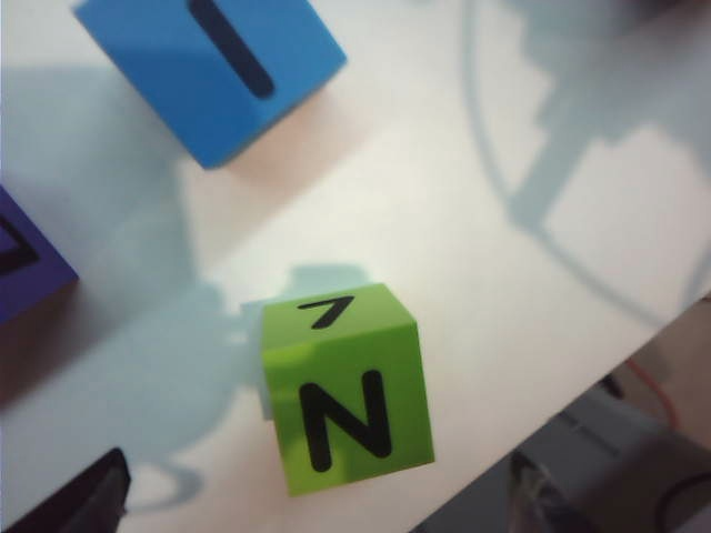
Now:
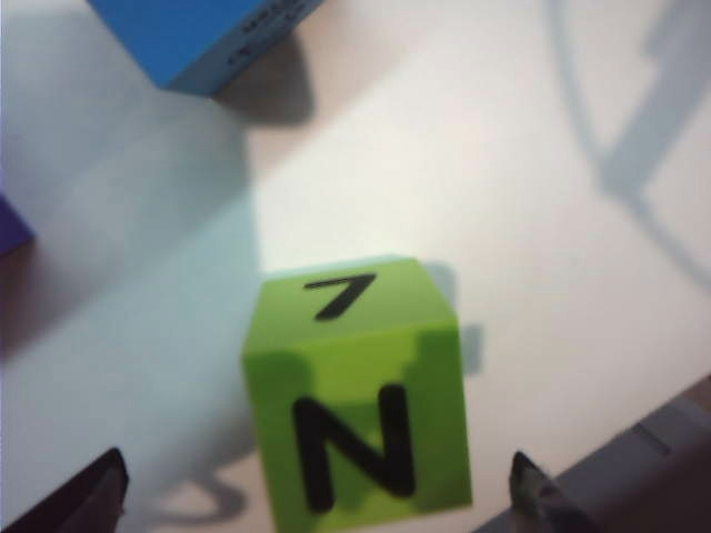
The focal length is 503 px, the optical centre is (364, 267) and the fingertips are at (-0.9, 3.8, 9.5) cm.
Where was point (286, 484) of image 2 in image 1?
[294, 449]
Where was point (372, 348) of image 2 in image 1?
[357, 344]
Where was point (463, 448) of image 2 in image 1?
[426, 417]
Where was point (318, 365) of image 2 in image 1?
[317, 359]
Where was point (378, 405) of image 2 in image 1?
[361, 386]
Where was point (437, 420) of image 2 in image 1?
[406, 395]
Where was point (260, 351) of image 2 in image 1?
[274, 351]
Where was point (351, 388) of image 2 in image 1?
[341, 374]
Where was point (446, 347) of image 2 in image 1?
[409, 341]
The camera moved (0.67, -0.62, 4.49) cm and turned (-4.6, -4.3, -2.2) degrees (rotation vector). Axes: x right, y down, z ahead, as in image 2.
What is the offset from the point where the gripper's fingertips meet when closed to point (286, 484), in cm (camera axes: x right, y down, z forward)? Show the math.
In image 1: (294, 449)
Lens distortion: small
Without the rotation = (294, 449) rotated by (4.6, 4.3, 2.2) degrees = (327, 401)
Shift in y = 401 - 484 = -83 px
Pixels from centre = 401 - 267 = 134 px
Depth = (focal length × move down - pixels from centre × move ahead) / shift = (503 × (-0.62) - 134 × 4.49) / (-83) = (-311.86 - 601.66) / (-83) = -913.52 / (-83) = 11.0 cm
Right of the camera = (x - centre x) × depth / focal length = (286 - 364) × 11.0 / 503 = -1.7 cm
Down from the camera = (y - centre y) × depth / focal length = (484 - 267) × 11.0 / 503 = 4.7 cm
From the fingertips = (right, down, depth) - fingertips = (-1.7, 4.7, 11.0) - (-0.9, 3.8, 9.5) = (-0.8, 0.9, 1.5) cm
Would closing now pinch that exact spot? maybe
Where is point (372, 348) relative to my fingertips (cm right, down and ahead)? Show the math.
In image 1: (357, 344)
Lens distortion: small
Without the rotation = (357, 344) rotated by (4.6, 4.3, 2.2) degrees = (393, 304)
Shift in y = 304 - 348 = -44 px
Pixels from centre = 304 - 267 = 37 px
Depth = (focal length × move down - pixels from centre × move ahead) / shift = (503 × (-0.62) - 37 × 4.49) / (-44) = (-311.86 - 166.13) / (-44) = -477.99 / (-44) = 10.9 cm
Right of the camera = (x - centre x) × depth / focal length = (372 - 364) × 10.9 / 503 = 0.2 cm
Down from the camera = (y - centre y) × depth / focal length = (348 - 267) × 10.9 / 503 = 1.8 cm
From the fingertips = (right, down, depth) - fingertips = (0.2, 1.8, 10.9) - (-0.9, 3.8, 9.5) = (1.1, -2.0, 1.4) cm
Would closing now pinch that exact spot? no
